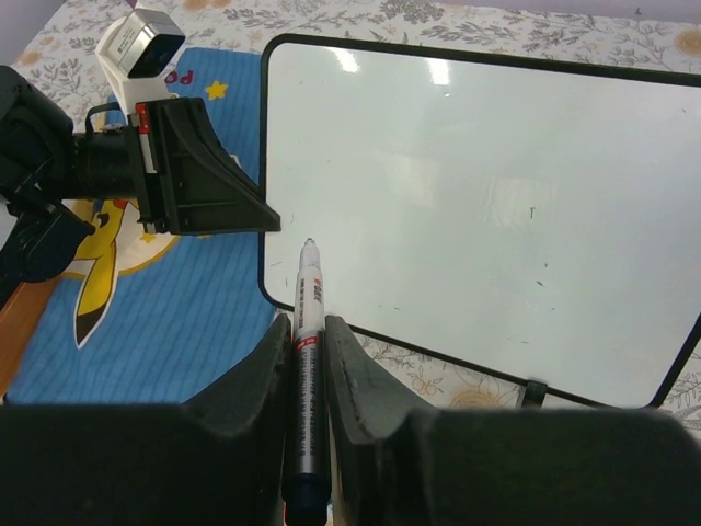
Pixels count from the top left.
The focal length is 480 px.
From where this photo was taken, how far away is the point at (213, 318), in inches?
16 inches
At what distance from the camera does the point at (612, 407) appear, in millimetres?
334 millimetres
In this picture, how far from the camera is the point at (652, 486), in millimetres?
32 millimetres
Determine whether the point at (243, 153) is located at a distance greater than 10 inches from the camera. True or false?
True
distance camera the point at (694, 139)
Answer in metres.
0.25 metres
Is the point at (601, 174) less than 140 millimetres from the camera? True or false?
False
